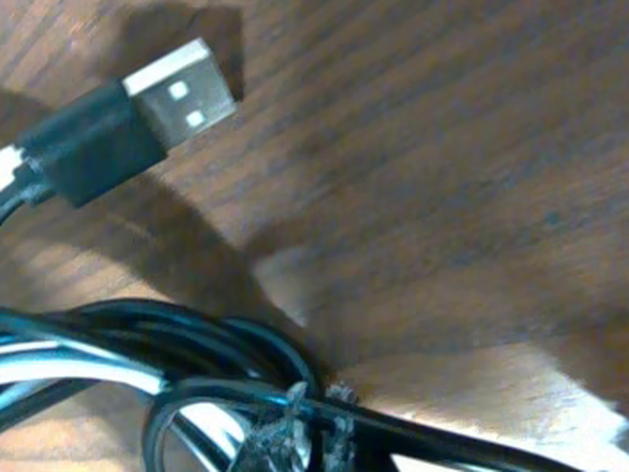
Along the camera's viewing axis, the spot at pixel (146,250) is 112 mm out.
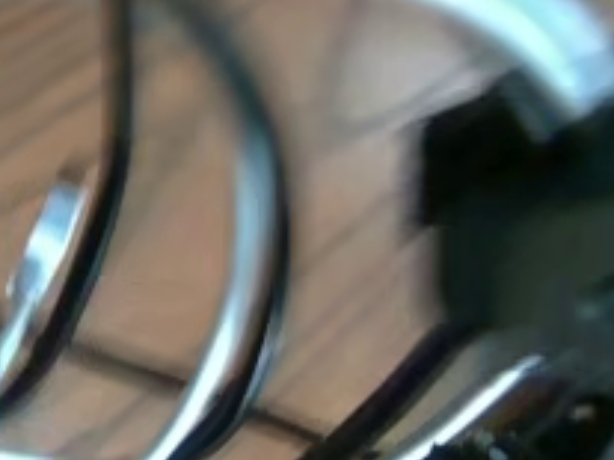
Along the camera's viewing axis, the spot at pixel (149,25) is 243 mm out.
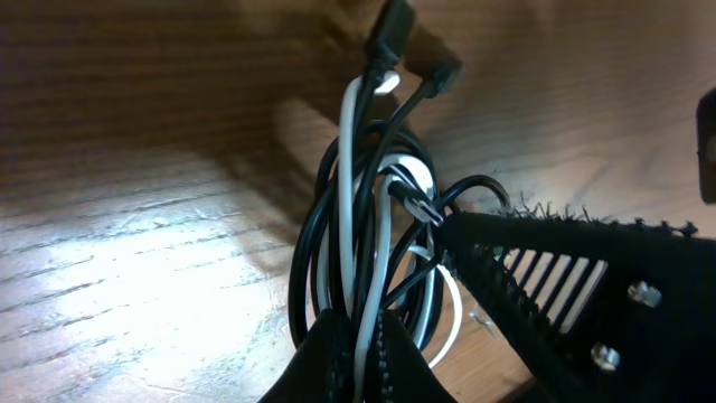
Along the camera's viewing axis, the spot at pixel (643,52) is 231 mm out.
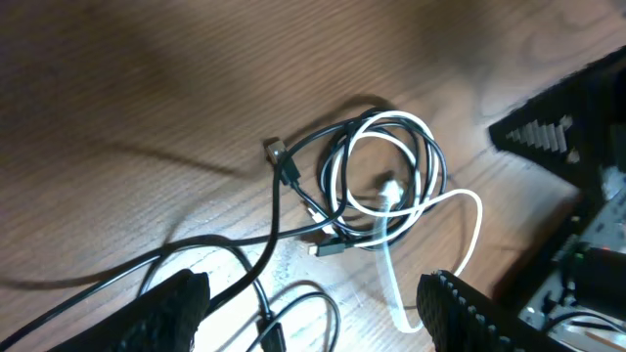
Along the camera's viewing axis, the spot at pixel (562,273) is 317 mm out.
